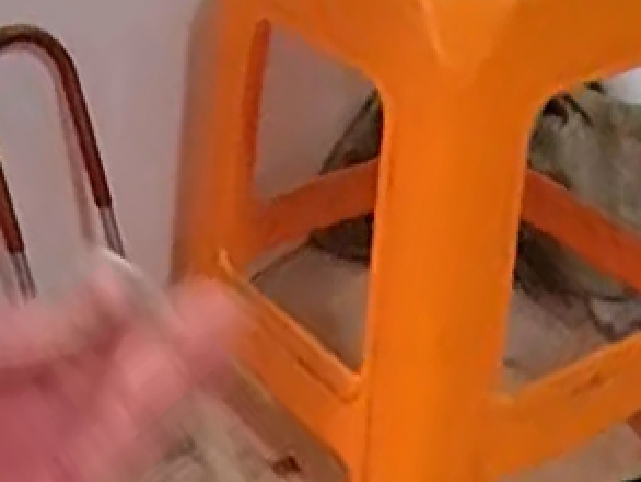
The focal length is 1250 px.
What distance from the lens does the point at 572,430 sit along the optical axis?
959mm

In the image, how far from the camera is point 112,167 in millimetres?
1198

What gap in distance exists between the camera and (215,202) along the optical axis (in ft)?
3.709

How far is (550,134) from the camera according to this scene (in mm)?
1253

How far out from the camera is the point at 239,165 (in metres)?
1.108

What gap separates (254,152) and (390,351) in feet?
0.933

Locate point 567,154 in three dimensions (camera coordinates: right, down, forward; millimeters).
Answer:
(243, -85, 1246)

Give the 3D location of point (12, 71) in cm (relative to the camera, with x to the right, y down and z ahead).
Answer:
(-24.1, -13.2, 96.7)

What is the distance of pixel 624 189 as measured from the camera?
1.247m

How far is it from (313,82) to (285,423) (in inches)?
12.51

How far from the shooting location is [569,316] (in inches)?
51.11

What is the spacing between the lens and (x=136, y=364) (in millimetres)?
258

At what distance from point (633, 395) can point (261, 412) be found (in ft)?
1.017

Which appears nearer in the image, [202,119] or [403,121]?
[403,121]

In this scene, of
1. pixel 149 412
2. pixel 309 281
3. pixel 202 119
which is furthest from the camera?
pixel 309 281

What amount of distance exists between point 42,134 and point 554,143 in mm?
506

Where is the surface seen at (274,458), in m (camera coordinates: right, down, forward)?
(-0.040, 0.188, 1.086)

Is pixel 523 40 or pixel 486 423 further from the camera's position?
pixel 486 423

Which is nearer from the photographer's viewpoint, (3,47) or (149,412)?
(149,412)

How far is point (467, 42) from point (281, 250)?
0.463m

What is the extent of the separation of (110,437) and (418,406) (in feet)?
2.205

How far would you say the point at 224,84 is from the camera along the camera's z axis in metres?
1.063

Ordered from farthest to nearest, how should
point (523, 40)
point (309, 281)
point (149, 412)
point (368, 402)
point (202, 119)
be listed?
point (309, 281) > point (202, 119) > point (368, 402) > point (523, 40) > point (149, 412)
